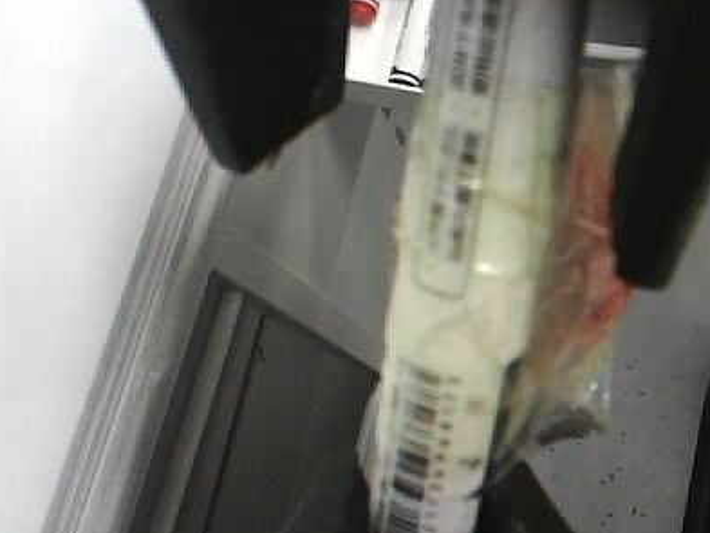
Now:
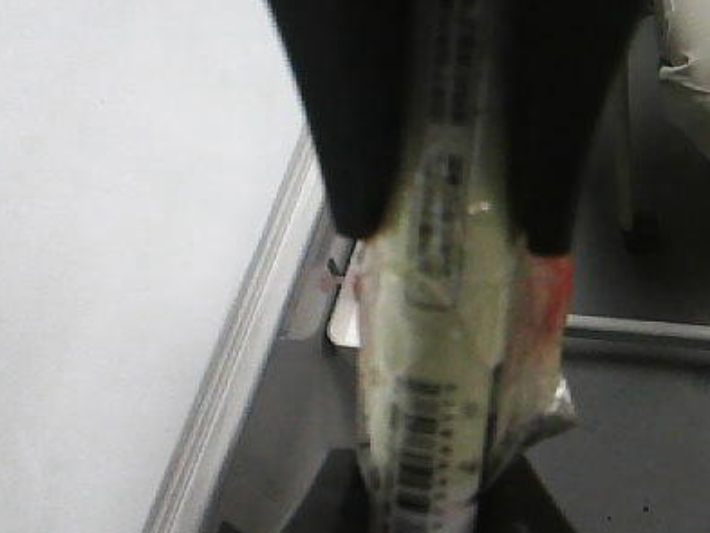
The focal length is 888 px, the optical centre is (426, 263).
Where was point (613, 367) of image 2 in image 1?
hidden
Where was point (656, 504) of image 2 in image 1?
hidden
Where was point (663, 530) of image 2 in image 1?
hidden
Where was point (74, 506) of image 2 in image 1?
[45, 266]
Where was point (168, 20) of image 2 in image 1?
out of view
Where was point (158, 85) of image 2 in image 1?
out of view
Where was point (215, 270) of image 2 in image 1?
out of view
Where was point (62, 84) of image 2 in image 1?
out of view
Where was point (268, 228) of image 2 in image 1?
out of view
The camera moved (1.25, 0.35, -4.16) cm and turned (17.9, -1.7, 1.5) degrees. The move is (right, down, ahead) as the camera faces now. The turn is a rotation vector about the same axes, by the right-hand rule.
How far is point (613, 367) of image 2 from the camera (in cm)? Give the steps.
Same point in image 1: hidden, so can't triangulate
Depth ≈ 122.1 cm
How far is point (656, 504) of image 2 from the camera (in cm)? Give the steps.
Same point in image 1: hidden, so can't triangulate
Depth ≈ 110.7 cm
